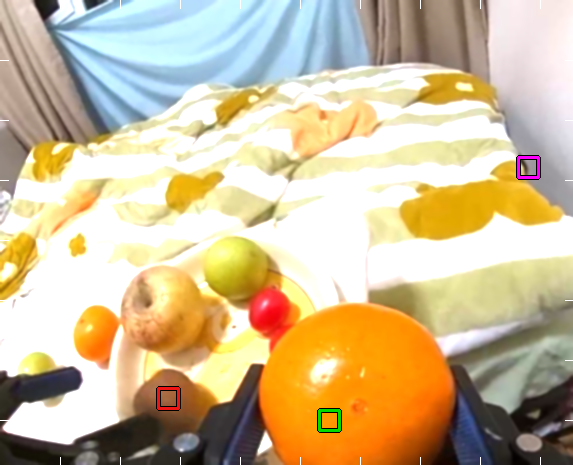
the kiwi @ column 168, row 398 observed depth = 21.3 cm
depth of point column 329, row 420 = 7.6 cm
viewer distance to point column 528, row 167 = 85.2 cm
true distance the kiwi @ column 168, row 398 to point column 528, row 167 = 104.9 cm
